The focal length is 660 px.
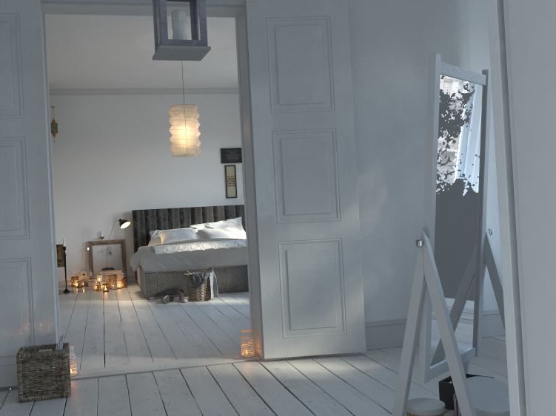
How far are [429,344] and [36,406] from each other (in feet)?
7.30

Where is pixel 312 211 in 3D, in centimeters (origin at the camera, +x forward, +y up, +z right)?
(426, -2, 22)

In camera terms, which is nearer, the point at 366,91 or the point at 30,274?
the point at 30,274

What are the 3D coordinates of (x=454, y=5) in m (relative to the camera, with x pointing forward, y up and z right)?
(4.69, 1.44, 1.26)

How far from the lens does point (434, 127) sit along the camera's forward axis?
2257mm

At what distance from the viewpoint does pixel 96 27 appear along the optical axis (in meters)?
6.29

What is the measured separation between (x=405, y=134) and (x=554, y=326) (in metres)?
3.19

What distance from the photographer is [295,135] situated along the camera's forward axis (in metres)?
4.26

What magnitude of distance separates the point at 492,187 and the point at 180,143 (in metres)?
3.36

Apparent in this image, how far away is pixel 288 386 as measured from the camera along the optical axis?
143 inches

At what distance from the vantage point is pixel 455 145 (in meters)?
2.41

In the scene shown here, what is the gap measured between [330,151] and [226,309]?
273cm

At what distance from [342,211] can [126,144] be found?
5953 millimetres

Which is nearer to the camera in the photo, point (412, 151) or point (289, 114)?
point (289, 114)

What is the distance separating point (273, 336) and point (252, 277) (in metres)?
0.44

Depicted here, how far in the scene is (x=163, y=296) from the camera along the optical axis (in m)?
7.71

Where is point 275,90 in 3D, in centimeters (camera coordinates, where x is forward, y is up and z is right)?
(425, 76, -1)

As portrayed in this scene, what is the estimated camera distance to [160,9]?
282cm

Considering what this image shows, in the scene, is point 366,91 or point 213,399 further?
point 366,91

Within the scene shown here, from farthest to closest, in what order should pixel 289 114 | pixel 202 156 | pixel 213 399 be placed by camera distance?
1. pixel 202 156
2. pixel 289 114
3. pixel 213 399

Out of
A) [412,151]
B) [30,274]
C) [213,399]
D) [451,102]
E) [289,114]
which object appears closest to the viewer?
[451,102]

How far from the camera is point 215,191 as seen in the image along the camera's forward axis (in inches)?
389

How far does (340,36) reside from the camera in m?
4.29
